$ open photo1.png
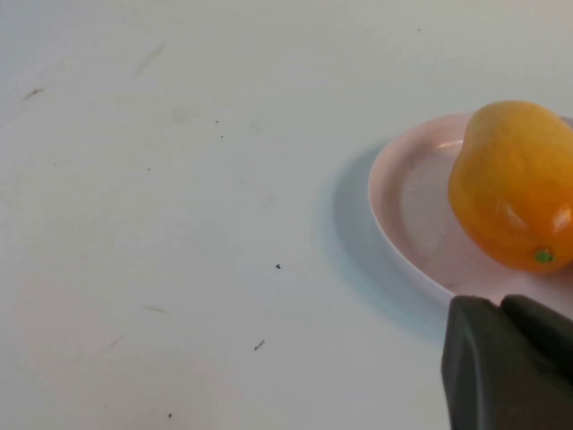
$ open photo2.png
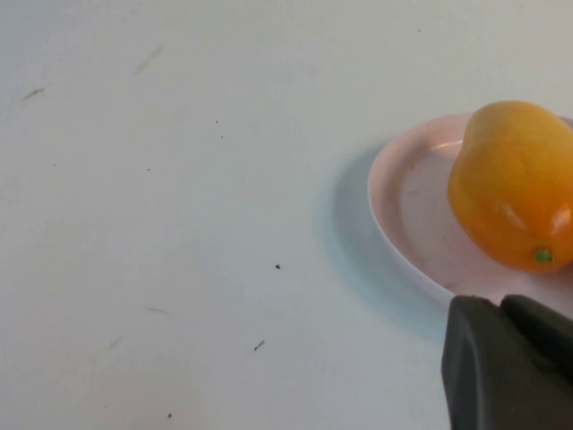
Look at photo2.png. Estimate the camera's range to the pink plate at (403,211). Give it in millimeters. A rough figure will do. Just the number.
327
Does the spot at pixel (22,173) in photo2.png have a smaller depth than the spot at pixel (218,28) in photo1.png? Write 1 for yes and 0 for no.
1
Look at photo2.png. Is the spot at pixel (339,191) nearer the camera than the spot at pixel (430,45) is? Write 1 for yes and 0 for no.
1
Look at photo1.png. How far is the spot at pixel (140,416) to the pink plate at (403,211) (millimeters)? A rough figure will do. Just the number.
185
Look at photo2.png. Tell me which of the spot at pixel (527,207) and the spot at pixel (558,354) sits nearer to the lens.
spot at pixel (558,354)
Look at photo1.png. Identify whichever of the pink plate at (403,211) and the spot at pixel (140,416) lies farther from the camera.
pink plate at (403,211)
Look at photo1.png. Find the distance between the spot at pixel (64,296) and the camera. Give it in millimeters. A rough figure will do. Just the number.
282
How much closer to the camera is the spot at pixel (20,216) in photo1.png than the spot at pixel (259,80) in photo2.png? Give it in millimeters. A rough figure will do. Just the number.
124
